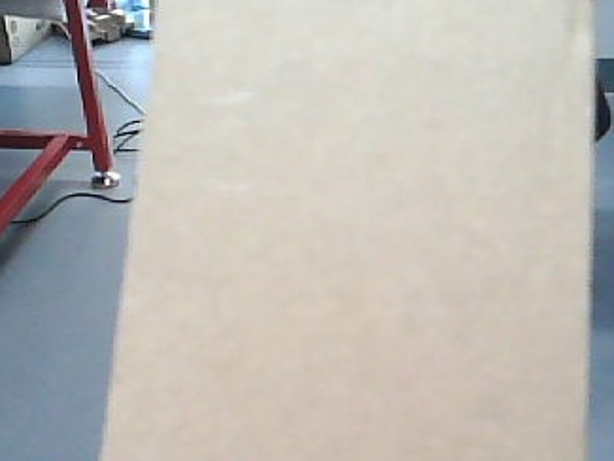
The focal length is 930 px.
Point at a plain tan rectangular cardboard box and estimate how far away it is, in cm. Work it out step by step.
Location: (352, 261)
Opposite edges: (117, 331), (587, 341)
Span in the image = sqrt((587 - 117)^2 + (341 - 331)^2) = 470 px
Physical span: about 4.4 cm
Depth = focal length * physical span / span in the image = 930 * 4.4 / 470 = 8.7 cm
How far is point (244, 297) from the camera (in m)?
0.086
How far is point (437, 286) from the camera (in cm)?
8.6
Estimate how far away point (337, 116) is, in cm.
8.8
